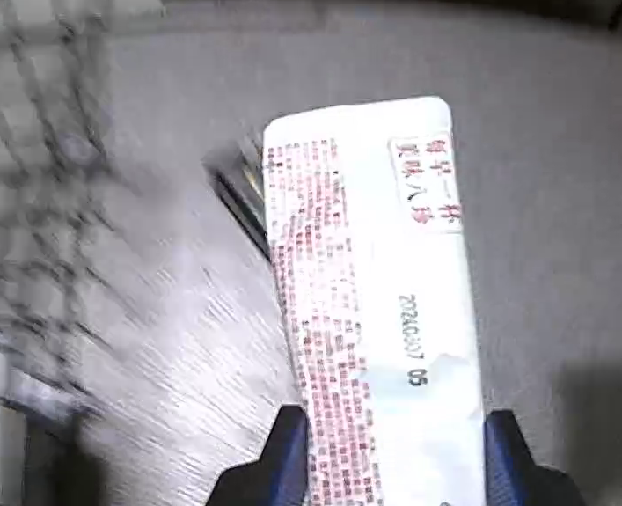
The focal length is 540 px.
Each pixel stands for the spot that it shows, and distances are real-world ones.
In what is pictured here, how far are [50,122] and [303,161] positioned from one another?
0.223m

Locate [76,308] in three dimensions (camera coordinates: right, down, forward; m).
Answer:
(-0.118, 0.026, 0.252)

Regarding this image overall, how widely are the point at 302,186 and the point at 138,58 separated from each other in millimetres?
232

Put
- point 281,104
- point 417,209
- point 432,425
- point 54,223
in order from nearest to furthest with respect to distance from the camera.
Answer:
point 432,425, point 417,209, point 54,223, point 281,104

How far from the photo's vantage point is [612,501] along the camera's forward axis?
22.1 centimetres

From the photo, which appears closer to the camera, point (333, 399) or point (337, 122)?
point (333, 399)

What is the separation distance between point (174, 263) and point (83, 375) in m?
0.072

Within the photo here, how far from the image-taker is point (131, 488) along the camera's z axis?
0.713 ft

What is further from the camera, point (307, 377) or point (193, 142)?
point (193, 142)

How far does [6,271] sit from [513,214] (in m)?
0.281

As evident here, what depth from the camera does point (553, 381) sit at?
249mm

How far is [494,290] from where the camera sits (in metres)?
0.268

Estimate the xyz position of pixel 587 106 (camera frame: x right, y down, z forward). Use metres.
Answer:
(0.189, -0.105, 0.331)

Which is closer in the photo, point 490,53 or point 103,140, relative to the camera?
point 103,140

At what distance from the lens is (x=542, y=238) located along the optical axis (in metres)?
0.283

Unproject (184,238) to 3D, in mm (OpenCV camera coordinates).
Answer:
(-65, -8, 271)

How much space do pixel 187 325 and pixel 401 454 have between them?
0.518 ft

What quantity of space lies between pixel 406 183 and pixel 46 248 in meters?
0.207

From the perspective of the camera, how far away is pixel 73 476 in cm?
21.7

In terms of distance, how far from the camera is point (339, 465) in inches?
4.72

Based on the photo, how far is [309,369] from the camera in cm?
12.7

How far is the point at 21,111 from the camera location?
30.1 cm

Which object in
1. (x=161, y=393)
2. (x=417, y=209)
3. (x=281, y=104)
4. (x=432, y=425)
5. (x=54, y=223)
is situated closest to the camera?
(x=432, y=425)
